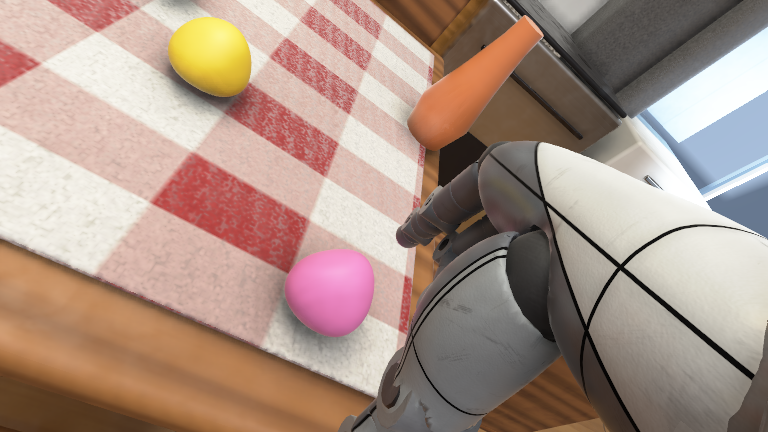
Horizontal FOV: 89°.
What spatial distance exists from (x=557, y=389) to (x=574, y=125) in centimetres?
104.8

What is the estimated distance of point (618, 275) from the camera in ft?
0.20

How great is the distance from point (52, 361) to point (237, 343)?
0.10 metres

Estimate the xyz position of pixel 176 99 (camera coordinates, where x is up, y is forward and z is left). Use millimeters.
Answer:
(106, 357, 189)

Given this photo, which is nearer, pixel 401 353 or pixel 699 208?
pixel 699 208

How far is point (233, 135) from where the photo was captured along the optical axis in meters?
0.38

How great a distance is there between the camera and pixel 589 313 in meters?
0.06

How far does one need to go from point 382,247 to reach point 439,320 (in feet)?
1.09

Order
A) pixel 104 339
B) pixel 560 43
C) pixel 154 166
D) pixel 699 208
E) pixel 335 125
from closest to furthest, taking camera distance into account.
1. pixel 699 208
2. pixel 104 339
3. pixel 154 166
4. pixel 335 125
5. pixel 560 43

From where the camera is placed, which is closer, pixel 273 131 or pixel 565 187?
pixel 565 187

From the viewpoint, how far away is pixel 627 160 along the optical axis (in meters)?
1.45

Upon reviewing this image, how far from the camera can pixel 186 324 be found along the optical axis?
27.1cm

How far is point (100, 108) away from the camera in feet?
1.01

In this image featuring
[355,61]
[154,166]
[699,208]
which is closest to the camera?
[699,208]

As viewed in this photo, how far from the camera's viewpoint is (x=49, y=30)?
0.32 metres

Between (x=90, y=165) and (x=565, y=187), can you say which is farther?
(x=90, y=165)

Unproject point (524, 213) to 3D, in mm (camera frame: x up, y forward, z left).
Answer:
(1, 93, -33)

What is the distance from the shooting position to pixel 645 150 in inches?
55.67

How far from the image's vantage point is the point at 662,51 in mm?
1458

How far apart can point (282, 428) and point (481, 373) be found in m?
0.24

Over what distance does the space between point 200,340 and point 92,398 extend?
64 millimetres

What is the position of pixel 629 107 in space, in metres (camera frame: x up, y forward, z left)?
(0.423, 1.530, -0.957)

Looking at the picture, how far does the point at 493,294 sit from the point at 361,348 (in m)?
0.28
